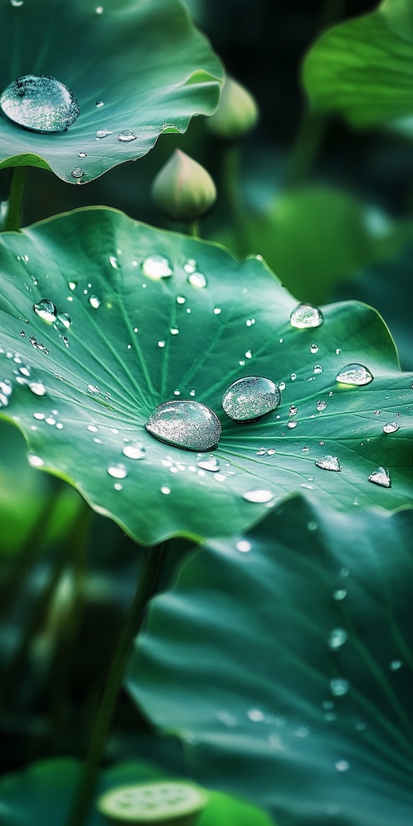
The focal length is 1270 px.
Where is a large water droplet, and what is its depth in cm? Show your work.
Position in the image: (185, 424)
Edges: (149, 417), (220, 432)
Apparent size = sqrt((220 - 149)**2 + (432 - 417)**2) = 73 px
True size ~ 3.4 cm
Depth = focal length * true size / apparent size = 1270 * 3.4 / 73 = 59.2 cm
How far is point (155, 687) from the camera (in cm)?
48.2
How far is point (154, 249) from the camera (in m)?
0.659
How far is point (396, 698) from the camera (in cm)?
50.2
